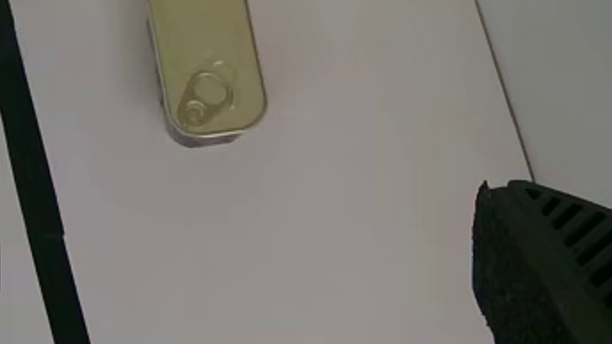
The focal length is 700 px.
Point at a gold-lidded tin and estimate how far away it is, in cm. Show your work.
Location: (210, 82)
Endpoints: (157, 60), (253, 41)
Size in pixels = √((253 - 157)² + (60 - 41)²) = 98 px
Physical size ≈ 5.4 cm
Distance = focal length · physical size / size in pixels = 700 · 5.4 / 98 = 38.6 cm
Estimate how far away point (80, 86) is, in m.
0.412
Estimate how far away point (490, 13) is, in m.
0.478
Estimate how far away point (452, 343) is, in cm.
43.8
